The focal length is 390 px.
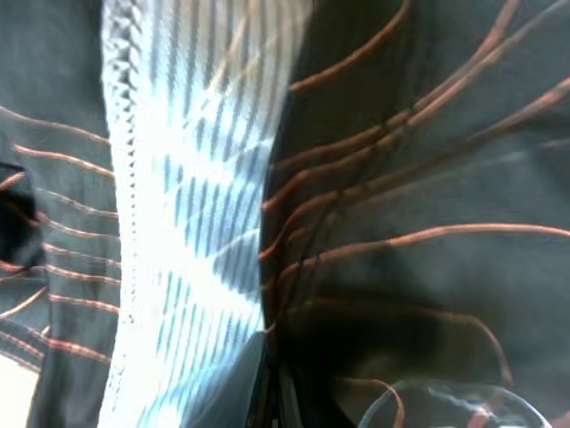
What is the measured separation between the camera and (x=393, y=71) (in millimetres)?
70

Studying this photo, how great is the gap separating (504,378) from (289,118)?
3.02 inches

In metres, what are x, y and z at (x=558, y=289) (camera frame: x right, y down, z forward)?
(0.056, 0.015, 0.080)

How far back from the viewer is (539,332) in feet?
0.28

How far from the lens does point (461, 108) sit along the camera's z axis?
72 mm

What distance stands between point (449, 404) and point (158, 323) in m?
0.07

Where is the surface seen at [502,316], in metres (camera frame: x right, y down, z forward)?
(0.047, 0.022, 0.085)

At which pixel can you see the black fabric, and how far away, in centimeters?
(455, 155), 7.5 centimeters

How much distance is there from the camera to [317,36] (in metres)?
0.07

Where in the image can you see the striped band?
(194,178)

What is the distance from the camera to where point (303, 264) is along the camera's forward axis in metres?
0.09

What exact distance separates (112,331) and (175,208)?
4.0 cm

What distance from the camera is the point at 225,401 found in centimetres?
6.1

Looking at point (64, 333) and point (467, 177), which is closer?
point (467, 177)

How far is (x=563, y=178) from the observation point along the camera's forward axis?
0.242 feet

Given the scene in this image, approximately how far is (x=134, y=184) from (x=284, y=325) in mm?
47

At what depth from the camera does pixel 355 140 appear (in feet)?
0.25
